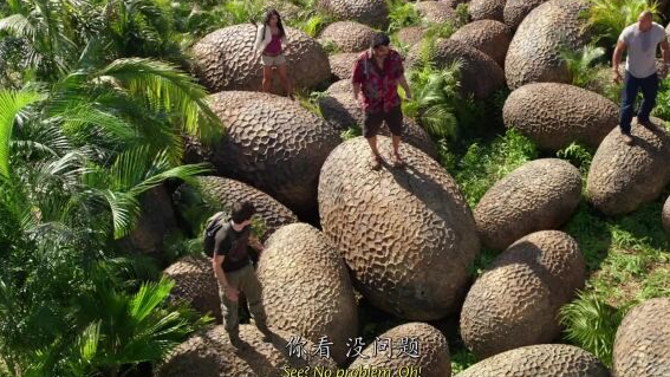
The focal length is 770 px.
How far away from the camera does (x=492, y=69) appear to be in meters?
10.3

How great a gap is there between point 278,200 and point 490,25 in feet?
15.1

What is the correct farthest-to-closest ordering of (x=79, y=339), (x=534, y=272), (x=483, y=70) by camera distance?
1. (x=483, y=70)
2. (x=534, y=272)
3. (x=79, y=339)

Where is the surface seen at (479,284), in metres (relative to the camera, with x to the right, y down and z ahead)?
(1.28, 0.85, 6.82)

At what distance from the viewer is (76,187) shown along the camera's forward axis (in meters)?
6.13

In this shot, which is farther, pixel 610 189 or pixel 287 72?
pixel 287 72

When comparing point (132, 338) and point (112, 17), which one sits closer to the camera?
point (132, 338)

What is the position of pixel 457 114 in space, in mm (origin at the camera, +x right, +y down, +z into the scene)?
(1602, -970, 10002)

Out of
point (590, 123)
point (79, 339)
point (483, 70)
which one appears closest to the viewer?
point (79, 339)

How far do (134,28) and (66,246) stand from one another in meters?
4.68

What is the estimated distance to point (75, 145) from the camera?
672cm

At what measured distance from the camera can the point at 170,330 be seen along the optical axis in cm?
610

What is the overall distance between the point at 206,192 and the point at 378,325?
2.11 m

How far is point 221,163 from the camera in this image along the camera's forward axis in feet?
27.9

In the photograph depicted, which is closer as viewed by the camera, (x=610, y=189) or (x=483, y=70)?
(x=610, y=189)

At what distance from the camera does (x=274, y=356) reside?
6.22 m

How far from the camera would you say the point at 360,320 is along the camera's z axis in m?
7.53

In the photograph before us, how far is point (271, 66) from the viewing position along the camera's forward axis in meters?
9.44

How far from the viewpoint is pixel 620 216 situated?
7.92m

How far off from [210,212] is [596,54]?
5.34 metres

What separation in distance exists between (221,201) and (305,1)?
6.48 meters

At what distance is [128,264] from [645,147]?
204 inches

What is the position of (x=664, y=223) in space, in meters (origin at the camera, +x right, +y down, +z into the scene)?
(3.14, 0.34, 7.28)
